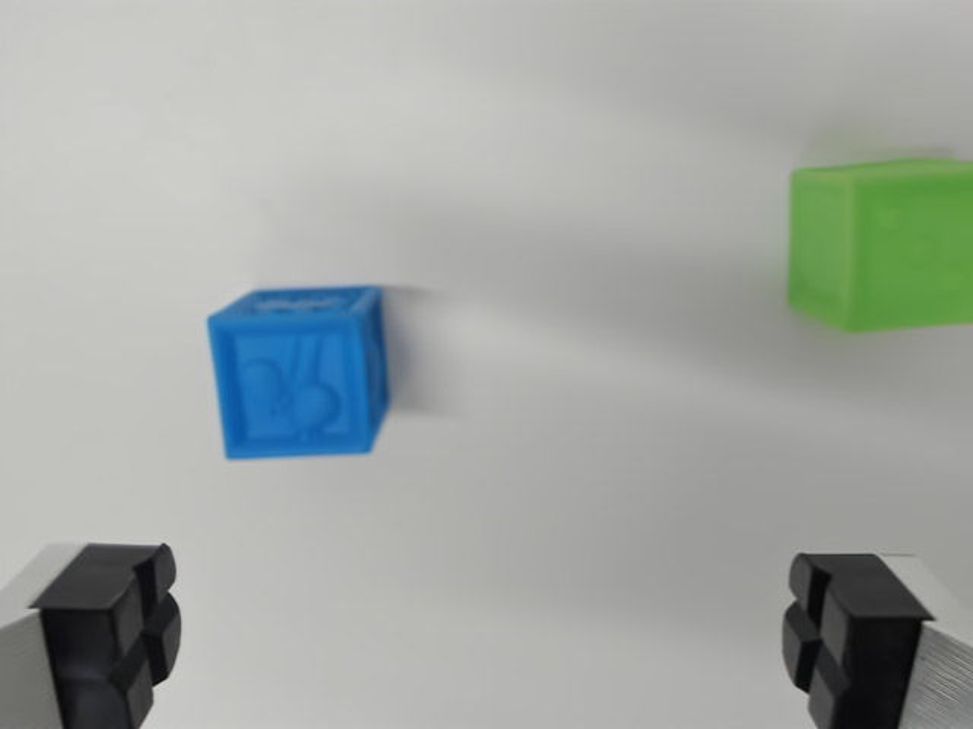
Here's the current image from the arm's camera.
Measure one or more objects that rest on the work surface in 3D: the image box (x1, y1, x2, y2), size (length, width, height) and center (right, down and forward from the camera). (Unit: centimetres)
1. blue block: [208, 287, 389, 459], [5.5, 5.4, 5.3], [-6.7, 0.0, 29.9] cm

